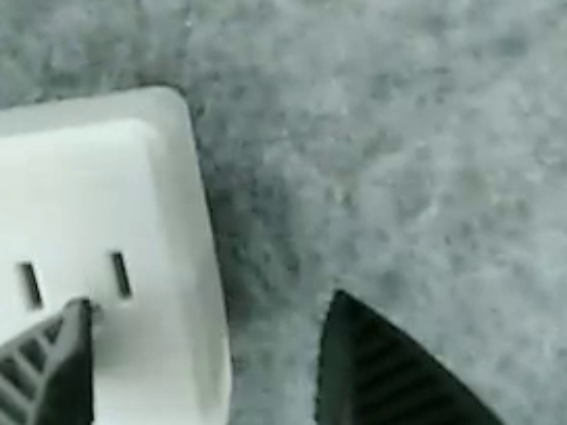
Question: Estimate depth: the white outlet socket located at (88, 236).
Answer: 0.136 metres

Question: So how far away from us is the surface at (503, 294) in this picture?
Answer: 0.145 metres

Question: How far does the surface at (290, 201) lie from the point of view of this shot?
Answer: 0.142 metres

Question: Checking: how far is the surface at (247, 176) from my camera right now?
Answer: 0.140 metres

Question: What's the depth of the surface at (205, 390) in this frame?
Answer: 0.147 metres

Question: How far back from the lens is the surface at (280, 334)?
Answer: 0.151 metres

